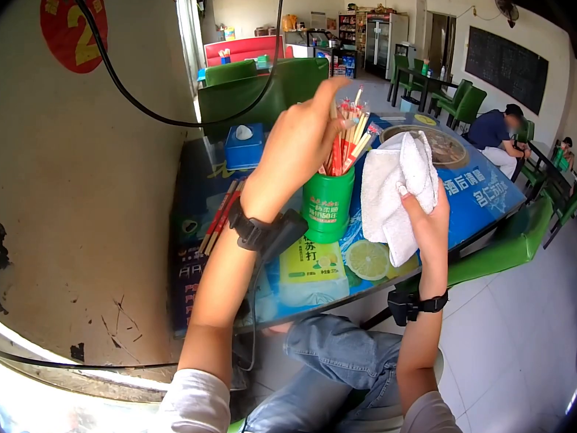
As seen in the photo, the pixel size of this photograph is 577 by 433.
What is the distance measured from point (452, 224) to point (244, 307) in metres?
0.515

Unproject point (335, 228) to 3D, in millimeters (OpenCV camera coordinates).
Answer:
(87, 22, 417)

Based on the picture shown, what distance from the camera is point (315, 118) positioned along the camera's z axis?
0.201 metres

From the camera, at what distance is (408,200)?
27.6cm

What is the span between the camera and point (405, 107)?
9.677 ft

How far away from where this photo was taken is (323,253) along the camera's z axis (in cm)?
42.1

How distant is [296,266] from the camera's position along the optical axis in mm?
406

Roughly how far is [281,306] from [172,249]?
0.261m

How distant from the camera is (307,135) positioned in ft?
0.674

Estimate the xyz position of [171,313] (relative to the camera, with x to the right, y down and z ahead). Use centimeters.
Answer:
(-20.6, 17.1, 33.5)

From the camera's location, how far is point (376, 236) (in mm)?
322

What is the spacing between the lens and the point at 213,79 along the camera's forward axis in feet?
4.600

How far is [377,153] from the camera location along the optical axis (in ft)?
1.053

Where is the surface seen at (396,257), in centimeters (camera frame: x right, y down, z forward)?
(15.7, 5.8, 29.7)

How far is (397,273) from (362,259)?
0.075 metres
